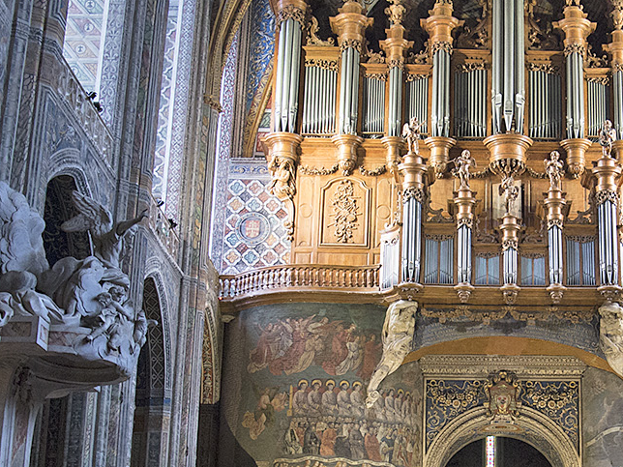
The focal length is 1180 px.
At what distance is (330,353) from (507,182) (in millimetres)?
5283

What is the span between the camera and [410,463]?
970 inches

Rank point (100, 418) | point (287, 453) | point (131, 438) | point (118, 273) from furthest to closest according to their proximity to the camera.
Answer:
point (287, 453)
point (131, 438)
point (100, 418)
point (118, 273)

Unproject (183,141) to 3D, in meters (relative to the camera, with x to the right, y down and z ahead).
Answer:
(-2.19, -1.58, 21.70)

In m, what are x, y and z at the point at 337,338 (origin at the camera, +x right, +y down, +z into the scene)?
(0.54, 2.20, 24.76)

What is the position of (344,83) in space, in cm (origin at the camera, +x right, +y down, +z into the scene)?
(79, -330, 2687)

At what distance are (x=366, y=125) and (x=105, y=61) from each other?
1036cm

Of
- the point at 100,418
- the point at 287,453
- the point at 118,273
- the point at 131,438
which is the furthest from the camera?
the point at 287,453

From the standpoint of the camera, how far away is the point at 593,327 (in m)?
24.4

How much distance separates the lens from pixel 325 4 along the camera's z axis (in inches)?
1152

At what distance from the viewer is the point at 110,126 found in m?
17.0

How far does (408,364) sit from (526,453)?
6300 millimetres

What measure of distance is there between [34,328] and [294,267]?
14324 millimetres

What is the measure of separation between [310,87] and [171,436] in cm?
966

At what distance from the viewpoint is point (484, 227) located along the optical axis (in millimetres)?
25226

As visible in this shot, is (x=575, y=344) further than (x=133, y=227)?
Yes

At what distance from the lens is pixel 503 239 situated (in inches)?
968

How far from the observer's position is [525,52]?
27154mm

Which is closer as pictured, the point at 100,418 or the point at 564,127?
the point at 100,418

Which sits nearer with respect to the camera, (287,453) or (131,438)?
(131,438)

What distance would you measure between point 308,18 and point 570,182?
7209mm

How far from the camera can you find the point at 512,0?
27255 millimetres

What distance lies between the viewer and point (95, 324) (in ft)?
38.4
